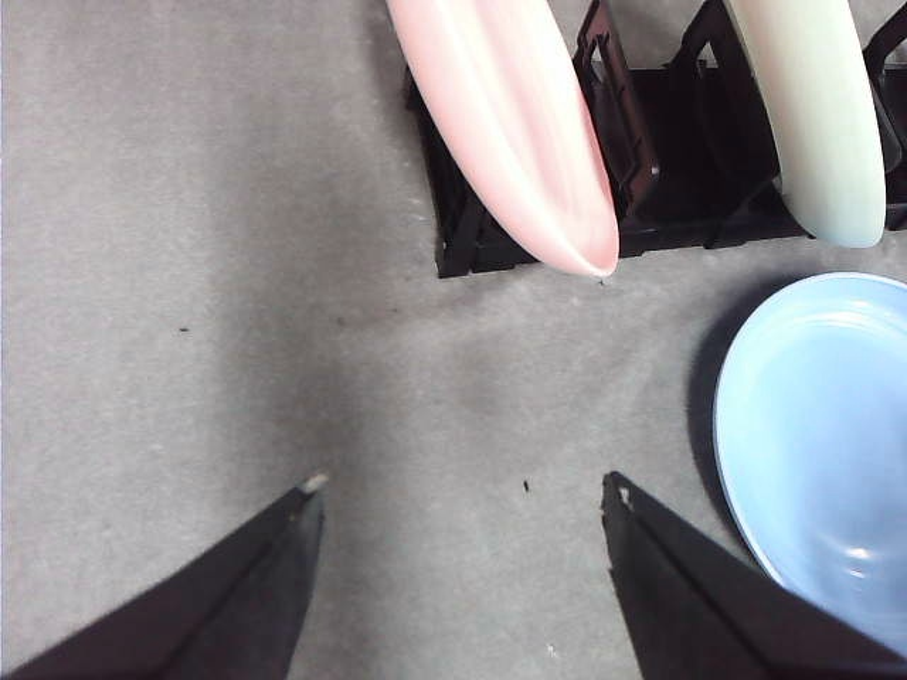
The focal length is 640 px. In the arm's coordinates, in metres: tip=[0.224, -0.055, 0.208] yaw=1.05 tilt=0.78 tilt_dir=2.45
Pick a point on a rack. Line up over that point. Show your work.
Rack: at (682, 128)
Spot straight below the gripper: (400, 569)
Gap right in the image: about 0.160 m
Gap up in the image: about 0.250 m
Image right, in the arm's axes = (cos(yaw), sin(yaw)) = (cos(1.05), sin(1.05)) = (0.498, 0.867)
Image up, in the arm's axes = (-sin(yaw), cos(yaw)) = (-0.867, 0.498)
Move = gap right * image right + gap up * image up = 0.160 * (0.498, 0.867) + 0.250 * (-0.867, 0.498) = (-0.137, 0.263) m
Goal = tip + move = (0.224, -0.055) + (-0.137, 0.263) = (0.087, 0.208) m
Distance to move = sqrt((-0.137)^2 + 0.263^2) = 0.297 m
Lined up before the move (within 0.02 m)? 0.297 >= 0.02, so no
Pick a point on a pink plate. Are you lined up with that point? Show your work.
Pink plate: at (520, 166)
Spot straight below the gripper: (400, 569)
Gap right in the image: about 0.028 m
Gap up in the image: about 0.120 m
Image right, in the arm's axes = (cos(yaw), sin(yaw)) = (cos(1.05), sin(1.05)) = (0.498, 0.867)
Image up, in the arm's axes = (-sin(yaw), cos(yaw)) = (-0.867, 0.498)
Move = gap right * image right + gap up * image up = 0.028 * (0.498, 0.867) + 0.120 * (-0.867, 0.498) = (-0.090, 0.084) m
Goal = tip + move = (0.224, -0.055) + (-0.090, 0.084) = (0.134, 0.029) m
Distance to move = sqrt((-0.090)^2 + 0.084^2) = 0.123 m
Lined up (within 0.02 m)? 0.123 >= 0.02, so no
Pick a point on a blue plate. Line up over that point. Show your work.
Blue plate: at (811, 400)
Spot straight below the gripper: (400, 569)
Gap right in the image: about 0.223 m
Gap up in the image: about 0.089 m
Image right, in the arm's axes = (cos(yaw), sin(yaw)) = (cos(1.05), sin(1.05)) = (0.498, 0.867)
Image up, in the arm's axes = (-sin(yaw), cos(yaw)) = (-0.867, 0.498)
Move = gap right * image right + gap up * image up = 0.223 * (0.498, 0.867) + 0.089 * (-0.867, 0.498) = (0.034, 0.238) m
Goal = tip + move = (0.224, -0.055) + (0.034, 0.238) = (0.258, 0.183) m
Distance to move = sqrt(0.034^2 + 0.238^2) = 0.240 m
Lined up before the move (within 0.02 m)? 0.240 >= 0.02, so no
